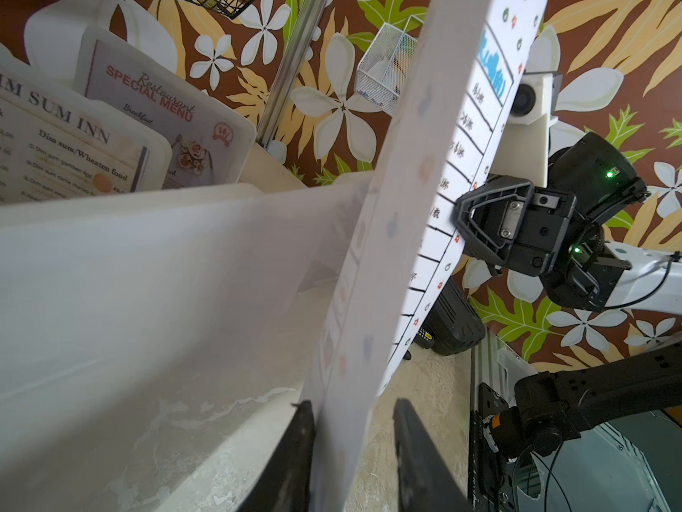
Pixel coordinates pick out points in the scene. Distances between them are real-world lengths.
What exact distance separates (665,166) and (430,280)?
24.10 inches

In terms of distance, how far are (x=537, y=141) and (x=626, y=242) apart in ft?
1.771

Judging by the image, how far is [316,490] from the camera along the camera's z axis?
0.265ft

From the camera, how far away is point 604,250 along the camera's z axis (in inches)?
11.24

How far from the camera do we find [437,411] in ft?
1.578

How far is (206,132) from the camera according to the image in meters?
0.318

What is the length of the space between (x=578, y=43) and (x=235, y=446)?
762mm

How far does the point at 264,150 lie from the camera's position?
29.75 inches

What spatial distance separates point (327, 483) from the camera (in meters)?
0.078

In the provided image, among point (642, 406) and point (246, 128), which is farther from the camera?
point (642, 406)

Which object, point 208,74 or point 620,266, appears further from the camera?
point 208,74

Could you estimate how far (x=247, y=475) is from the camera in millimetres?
299

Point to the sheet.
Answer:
(398, 222)

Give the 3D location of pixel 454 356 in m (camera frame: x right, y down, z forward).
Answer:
(0.245, 0.201, 0.601)

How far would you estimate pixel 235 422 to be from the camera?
12.75 inches

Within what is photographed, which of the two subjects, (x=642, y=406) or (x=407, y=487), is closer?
(x=407, y=487)

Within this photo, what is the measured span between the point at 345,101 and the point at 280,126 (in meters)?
0.202

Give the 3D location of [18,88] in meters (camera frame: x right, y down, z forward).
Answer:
(-0.219, -0.107, 0.208)
